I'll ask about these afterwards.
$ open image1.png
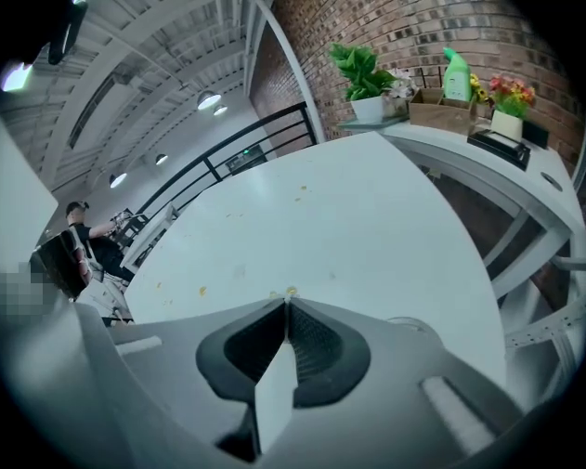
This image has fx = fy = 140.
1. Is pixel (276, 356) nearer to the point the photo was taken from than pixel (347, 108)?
yes
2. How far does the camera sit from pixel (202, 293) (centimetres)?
16.4 centimeters
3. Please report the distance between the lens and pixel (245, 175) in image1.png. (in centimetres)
47.4 centimeters
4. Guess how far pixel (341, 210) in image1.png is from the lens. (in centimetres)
17.1 centimeters
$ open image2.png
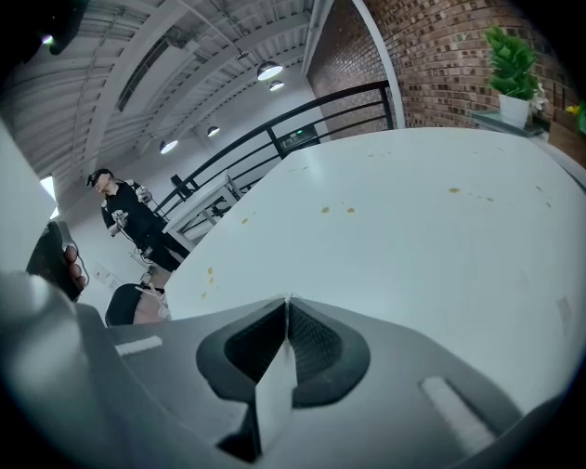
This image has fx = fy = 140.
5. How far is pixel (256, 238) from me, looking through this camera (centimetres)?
20.4 centimeters
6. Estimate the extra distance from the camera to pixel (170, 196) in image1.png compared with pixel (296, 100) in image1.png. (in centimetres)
294.4 centimeters
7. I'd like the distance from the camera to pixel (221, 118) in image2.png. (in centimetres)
441.8 centimeters
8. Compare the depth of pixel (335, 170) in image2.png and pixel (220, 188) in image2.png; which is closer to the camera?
pixel (335, 170) in image2.png
